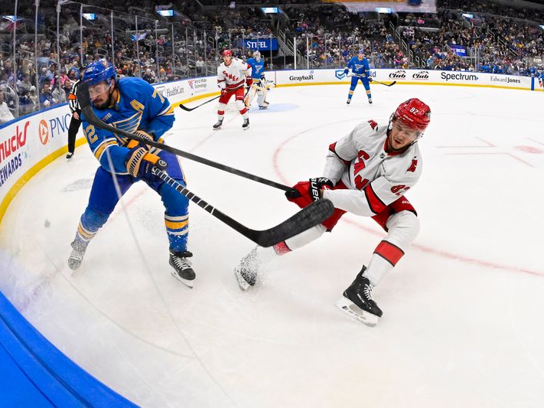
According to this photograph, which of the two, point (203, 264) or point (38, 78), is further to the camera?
point (38, 78)

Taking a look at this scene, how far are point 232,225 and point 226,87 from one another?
620cm

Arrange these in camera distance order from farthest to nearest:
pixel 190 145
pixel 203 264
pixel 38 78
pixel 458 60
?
pixel 458 60
pixel 190 145
pixel 38 78
pixel 203 264

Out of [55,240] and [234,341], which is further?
[55,240]

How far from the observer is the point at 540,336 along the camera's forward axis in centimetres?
212

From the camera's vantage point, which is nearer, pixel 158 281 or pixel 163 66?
pixel 158 281

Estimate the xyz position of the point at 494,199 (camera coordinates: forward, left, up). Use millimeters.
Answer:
(4119, -1998, 41)

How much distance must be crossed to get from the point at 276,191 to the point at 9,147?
7.69 feet

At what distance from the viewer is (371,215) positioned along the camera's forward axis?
7.67ft

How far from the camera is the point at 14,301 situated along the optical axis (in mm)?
1411

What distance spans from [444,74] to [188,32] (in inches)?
393

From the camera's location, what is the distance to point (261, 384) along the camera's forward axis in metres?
1.75

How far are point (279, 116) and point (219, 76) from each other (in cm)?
172

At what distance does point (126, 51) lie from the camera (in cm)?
870

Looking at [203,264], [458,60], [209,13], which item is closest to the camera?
[203,264]

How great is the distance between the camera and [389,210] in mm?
2446

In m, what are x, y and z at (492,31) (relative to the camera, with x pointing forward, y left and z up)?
(23.57, -11.32, 8.84)

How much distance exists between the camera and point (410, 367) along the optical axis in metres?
1.89

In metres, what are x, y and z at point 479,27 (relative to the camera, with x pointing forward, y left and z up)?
(23.79, -10.75, 9.16)

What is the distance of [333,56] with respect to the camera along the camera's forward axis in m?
17.3

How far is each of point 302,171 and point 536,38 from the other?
24.6m

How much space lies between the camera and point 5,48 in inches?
151

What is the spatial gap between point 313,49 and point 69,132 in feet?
45.3
